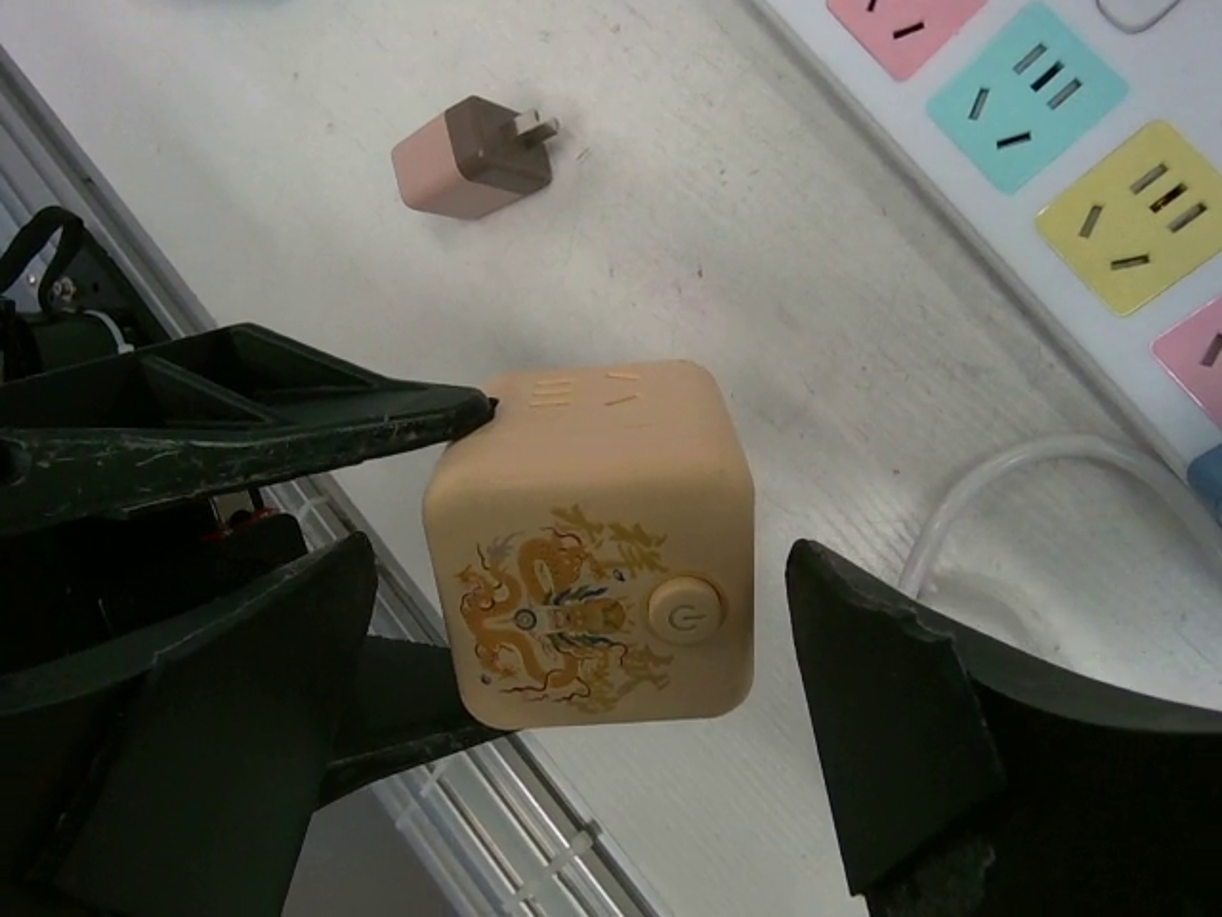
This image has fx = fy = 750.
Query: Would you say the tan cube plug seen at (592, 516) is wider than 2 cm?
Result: yes
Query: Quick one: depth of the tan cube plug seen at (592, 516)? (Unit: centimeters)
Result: The depth is 12 cm.
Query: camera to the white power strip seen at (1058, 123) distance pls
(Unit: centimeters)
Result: I'd estimate 18 cm.
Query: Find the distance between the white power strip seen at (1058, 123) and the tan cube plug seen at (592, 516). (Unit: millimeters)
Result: Approximately 160 mm.
